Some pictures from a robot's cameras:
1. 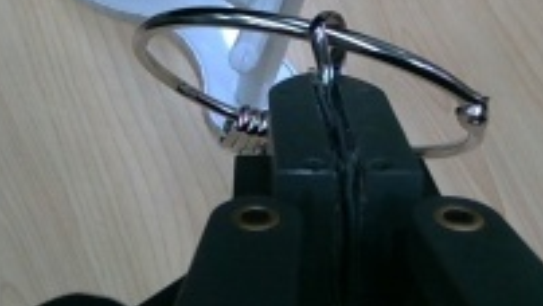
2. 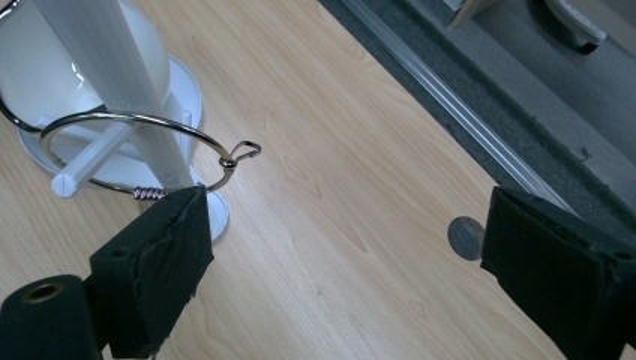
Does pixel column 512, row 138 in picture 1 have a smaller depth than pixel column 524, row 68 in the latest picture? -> Yep
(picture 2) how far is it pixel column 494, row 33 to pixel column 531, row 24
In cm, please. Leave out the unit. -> 24.4
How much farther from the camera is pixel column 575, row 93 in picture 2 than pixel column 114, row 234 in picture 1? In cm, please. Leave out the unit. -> 105.4
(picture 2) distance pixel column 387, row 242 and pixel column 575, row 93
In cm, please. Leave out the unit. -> 153.8
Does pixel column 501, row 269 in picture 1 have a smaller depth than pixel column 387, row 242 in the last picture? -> Yep
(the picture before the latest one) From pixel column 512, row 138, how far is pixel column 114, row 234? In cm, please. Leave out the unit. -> 24.8
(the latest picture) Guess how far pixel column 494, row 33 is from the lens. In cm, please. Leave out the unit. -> 143.6
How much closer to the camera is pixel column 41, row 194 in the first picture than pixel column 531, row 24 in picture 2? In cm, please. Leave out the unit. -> 117.7
